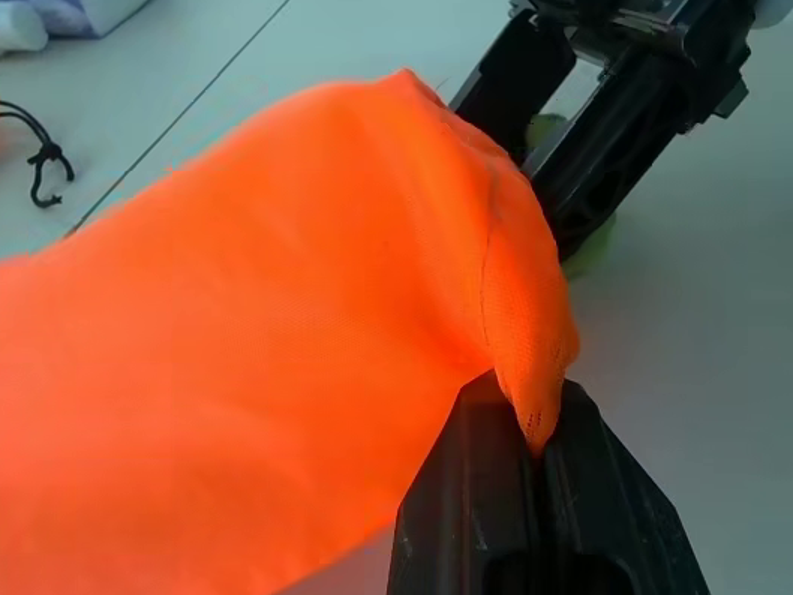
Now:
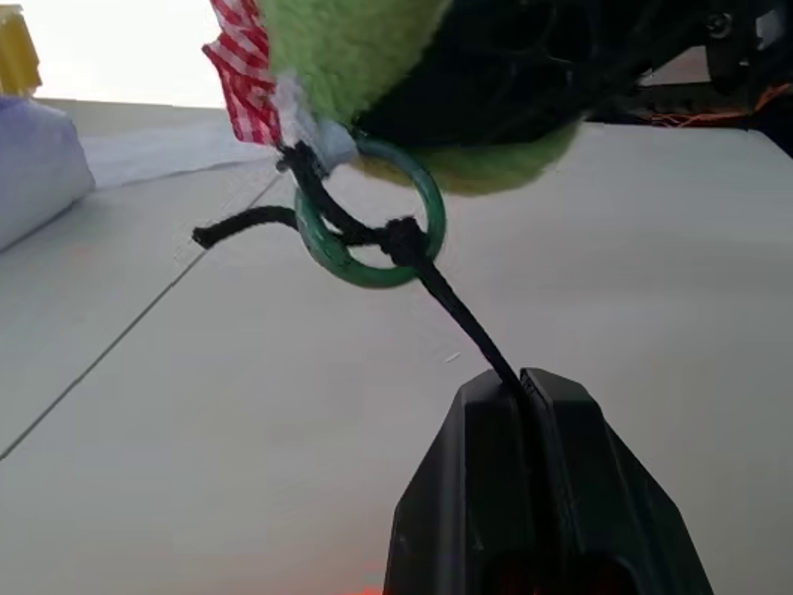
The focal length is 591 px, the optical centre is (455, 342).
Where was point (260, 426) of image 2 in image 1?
hidden
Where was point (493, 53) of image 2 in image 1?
moved
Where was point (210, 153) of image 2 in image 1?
out of view
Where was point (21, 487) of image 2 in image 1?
[162, 167]
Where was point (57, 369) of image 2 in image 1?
[169, 104]
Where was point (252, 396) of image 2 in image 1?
hidden
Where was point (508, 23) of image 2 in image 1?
moved
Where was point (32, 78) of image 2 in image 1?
out of view
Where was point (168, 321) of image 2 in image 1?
[246, 70]
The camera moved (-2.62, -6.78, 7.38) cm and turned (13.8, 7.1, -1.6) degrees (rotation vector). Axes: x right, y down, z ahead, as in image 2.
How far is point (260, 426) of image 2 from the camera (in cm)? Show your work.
In image 1: hidden, so can't triangulate
Depth ≈ 21.3 cm
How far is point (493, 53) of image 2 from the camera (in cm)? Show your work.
In image 1: it moved, so can't triangulate
Depth ≈ 8.0 cm
